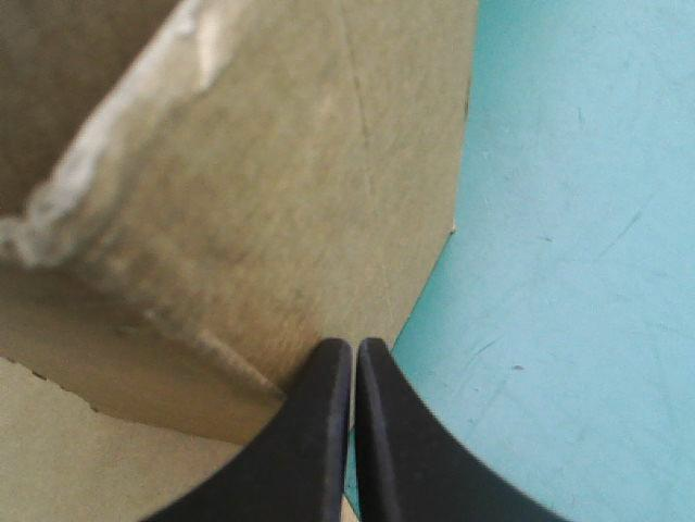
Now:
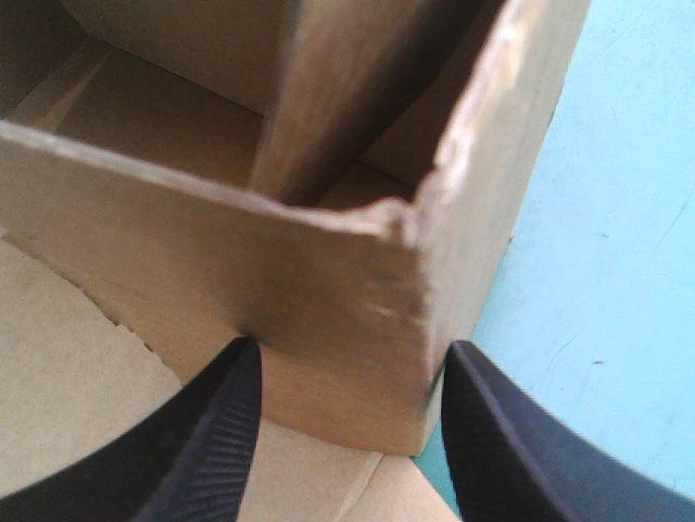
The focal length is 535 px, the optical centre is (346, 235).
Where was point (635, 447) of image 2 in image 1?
[541, 458]
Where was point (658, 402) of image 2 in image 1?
[573, 415]
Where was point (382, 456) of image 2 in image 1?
hidden
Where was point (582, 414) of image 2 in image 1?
[492, 419]
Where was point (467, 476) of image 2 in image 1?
on the gripper
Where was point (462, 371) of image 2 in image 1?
on the gripper
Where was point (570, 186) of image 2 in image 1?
[521, 185]
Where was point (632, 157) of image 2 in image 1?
[591, 160]
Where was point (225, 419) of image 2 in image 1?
on the gripper
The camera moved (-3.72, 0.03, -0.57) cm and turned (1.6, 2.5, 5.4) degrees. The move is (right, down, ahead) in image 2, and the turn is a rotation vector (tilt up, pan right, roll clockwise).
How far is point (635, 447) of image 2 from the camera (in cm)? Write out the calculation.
Same point in image 1: (541, 458)
Lens distortion: small
Corrected for the turn = (541, 458) rotated by (-1.6, -2.5, -5.4) degrees = (538, 454)
Disparity in x = 538 − 635 = -97 px
Pixels from centre = 538 − 346 = 192 px
Depth = (focal length × move right − pixels from centre × move ahead) ÷ disparity = (535 × (-3.72) − 192 × (-0.57)) ÷ (-97) = (-1990.2 − (-109.44)) ÷ (-97) = -1880.76 ÷ (-97) = 19.4 cm
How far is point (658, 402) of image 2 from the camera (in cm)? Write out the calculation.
Same point in image 1: (573, 415)
Lens distortion: small
Corrected for the turn = (573, 415) rotated by (-1.6, -2.5, -5.4) degrees = (564, 407)
Disparity in x = 564 − 658 = -94 px
Pixels from centre = 564 − 346 = 218 px
Depth = (focal length × move right − pixels from centre × move ahead) ÷ disparity = (535 × (-3.72) − 218 × (-0.57)) ÷ (-94) = (-1990.2 − (-124.26)) ÷ (-94) = -1865.94 ÷ (-94) = 19.9 cm
